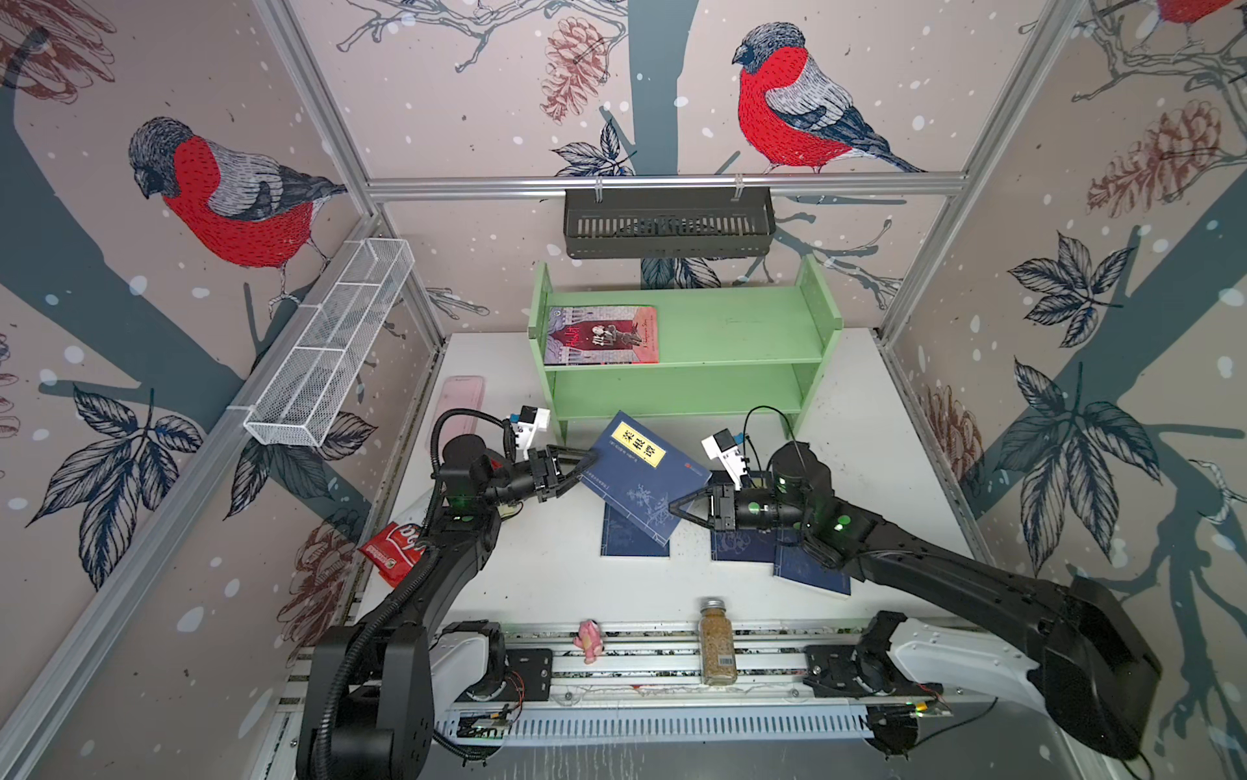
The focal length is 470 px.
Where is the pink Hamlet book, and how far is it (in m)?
(573, 336), 0.838 m
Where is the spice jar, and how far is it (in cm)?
(717, 658), 71.4 cm
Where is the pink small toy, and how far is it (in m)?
(590, 639), 0.759 m
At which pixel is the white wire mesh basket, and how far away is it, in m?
(298, 408), 0.704 m
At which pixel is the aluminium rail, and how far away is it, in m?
(639, 667), 0.763 m
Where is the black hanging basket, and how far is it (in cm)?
(618, 227), 107.3 cm
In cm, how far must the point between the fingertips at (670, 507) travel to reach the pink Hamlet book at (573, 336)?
33.9
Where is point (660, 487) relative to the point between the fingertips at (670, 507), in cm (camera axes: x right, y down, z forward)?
-1.4, -2.7, 1.5
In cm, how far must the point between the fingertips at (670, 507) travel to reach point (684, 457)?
7.9
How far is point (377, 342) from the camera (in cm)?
80.5
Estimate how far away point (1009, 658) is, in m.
0.503
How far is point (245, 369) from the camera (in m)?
0.687
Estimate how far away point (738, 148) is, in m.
0.923
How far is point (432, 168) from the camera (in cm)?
93.9
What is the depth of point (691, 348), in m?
0.824
